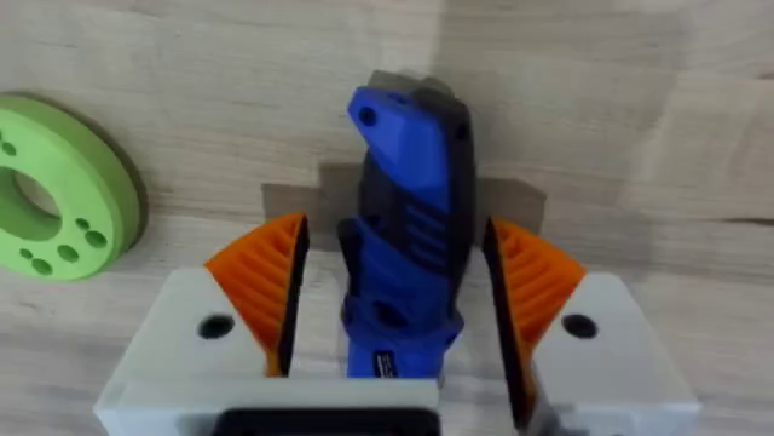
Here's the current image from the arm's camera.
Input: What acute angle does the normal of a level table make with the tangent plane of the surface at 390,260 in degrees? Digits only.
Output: 71
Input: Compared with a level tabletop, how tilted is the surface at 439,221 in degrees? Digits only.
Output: 12
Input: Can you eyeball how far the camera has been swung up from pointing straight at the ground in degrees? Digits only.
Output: 29
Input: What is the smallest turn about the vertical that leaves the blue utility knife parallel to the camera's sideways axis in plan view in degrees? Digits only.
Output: 89
